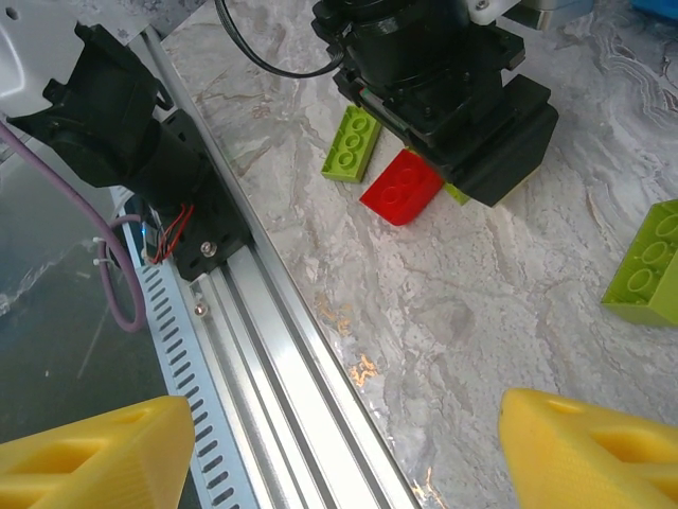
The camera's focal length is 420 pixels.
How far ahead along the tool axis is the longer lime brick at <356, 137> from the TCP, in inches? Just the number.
10.3
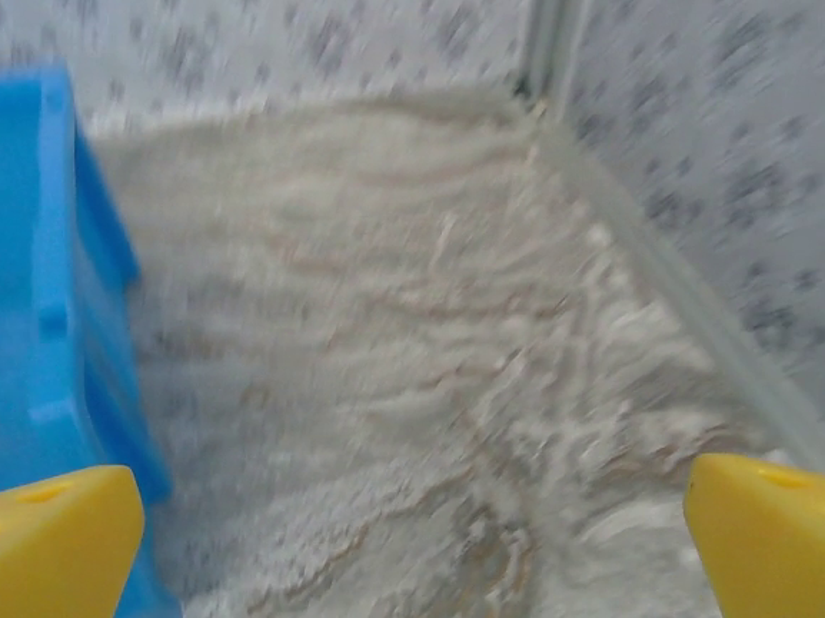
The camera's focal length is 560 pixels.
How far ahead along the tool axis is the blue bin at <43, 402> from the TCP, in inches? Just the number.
1.8
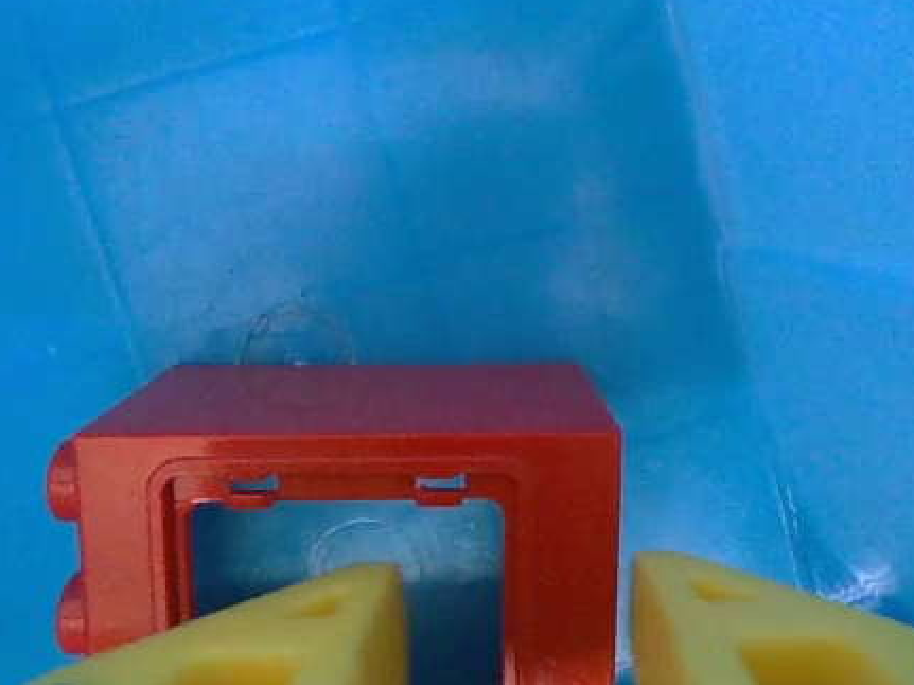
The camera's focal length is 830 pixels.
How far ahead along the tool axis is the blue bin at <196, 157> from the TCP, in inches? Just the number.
1.6
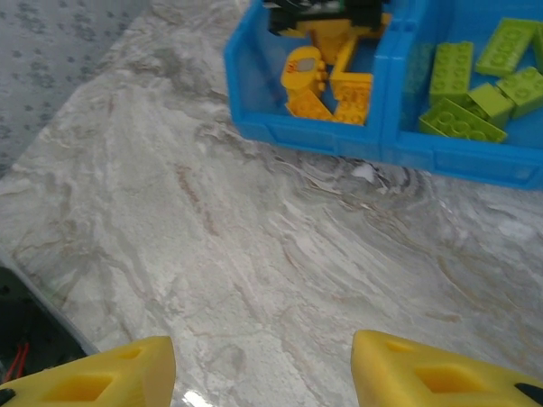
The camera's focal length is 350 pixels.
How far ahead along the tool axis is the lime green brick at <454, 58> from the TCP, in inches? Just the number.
11.9
